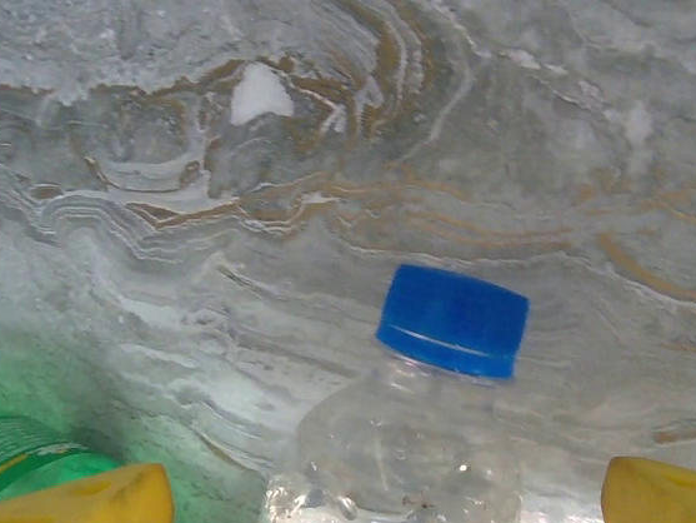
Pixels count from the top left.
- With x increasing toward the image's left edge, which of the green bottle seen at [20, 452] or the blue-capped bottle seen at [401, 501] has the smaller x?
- The blue-capped bottle.
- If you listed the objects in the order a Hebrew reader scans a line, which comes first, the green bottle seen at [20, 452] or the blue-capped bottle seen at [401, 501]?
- The blue-capped bottle.
